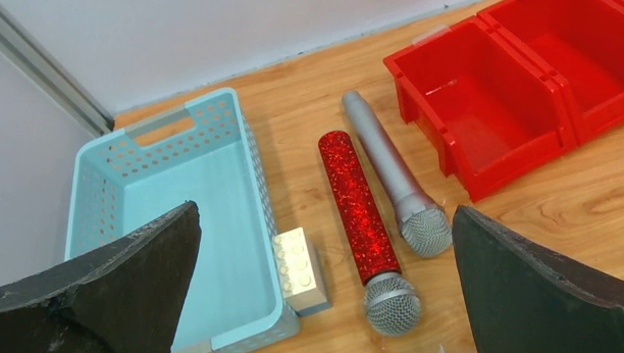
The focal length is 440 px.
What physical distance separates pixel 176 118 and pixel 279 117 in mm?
134

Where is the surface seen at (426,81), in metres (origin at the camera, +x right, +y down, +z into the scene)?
(0.138, -0.114, 0.520)

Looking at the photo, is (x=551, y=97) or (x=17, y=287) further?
(x=551, y=97)

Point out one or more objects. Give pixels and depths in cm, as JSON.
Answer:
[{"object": "grey microphone", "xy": [390, 174], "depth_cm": 45.8}, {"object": "red microphone", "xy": [360, 214], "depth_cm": 43.8}, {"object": "white block", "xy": [301, 268], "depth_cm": 40.2}, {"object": "blue basket", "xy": [227, 219], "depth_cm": 52.5}]

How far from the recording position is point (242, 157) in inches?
22.56

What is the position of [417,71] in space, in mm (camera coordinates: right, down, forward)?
(123, -122, 506)

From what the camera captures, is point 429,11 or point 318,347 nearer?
point 318,347

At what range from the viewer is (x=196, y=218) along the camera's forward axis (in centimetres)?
14.8

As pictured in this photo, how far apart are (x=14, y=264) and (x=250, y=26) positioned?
1.361 feet

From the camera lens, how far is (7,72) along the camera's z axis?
1.867 ft

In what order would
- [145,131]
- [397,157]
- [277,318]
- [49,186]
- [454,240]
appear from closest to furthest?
[454,240] < [277,318] < [397,157] < [145,131] < [49,186]

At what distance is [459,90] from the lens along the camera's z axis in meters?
0.528

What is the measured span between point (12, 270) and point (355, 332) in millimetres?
380

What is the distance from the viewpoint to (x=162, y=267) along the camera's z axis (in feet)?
0.385

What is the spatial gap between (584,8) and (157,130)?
20.36 inches

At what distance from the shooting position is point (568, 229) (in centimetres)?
40.9

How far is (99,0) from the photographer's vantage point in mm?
567

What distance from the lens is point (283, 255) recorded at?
41.3cm
